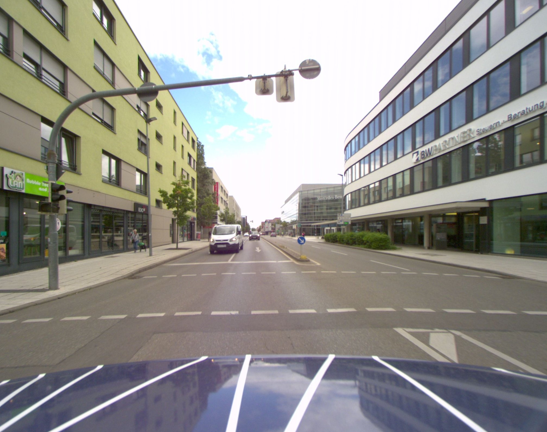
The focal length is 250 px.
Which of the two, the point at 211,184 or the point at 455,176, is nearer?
the point at 455,176

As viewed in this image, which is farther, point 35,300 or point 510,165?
point 510,165

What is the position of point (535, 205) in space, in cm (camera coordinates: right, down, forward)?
(3310, -114, 3561)

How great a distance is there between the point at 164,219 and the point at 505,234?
4672cm

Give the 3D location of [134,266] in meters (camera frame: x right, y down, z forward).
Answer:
(-6.43, 2.32, 10.52)

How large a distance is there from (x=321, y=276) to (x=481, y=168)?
1730cm

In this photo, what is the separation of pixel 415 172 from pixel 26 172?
84.5 ft

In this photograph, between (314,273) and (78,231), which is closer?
(314,273)

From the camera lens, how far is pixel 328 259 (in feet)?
43.6

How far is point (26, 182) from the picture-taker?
856 cm

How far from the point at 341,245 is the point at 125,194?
2047cm

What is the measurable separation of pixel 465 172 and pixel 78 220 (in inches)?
919

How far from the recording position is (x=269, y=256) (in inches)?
564

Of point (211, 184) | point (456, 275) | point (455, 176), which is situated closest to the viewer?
point (456, 275)

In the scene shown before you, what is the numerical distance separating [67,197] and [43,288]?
291 cm

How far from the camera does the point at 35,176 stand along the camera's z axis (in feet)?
29.7

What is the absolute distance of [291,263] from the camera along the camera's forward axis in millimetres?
11239

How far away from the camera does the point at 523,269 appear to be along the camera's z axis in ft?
35.5

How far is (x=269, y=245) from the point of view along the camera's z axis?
23490 millimetres

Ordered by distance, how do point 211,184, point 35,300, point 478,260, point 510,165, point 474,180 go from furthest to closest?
point 211,184 → point 474,180 → point 510,165 → point 478,260 → point 35,300

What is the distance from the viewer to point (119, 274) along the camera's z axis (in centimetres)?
866

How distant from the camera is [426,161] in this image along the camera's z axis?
841 inches

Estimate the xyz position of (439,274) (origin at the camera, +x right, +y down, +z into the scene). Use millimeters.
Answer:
(5958, 2164, 9614)
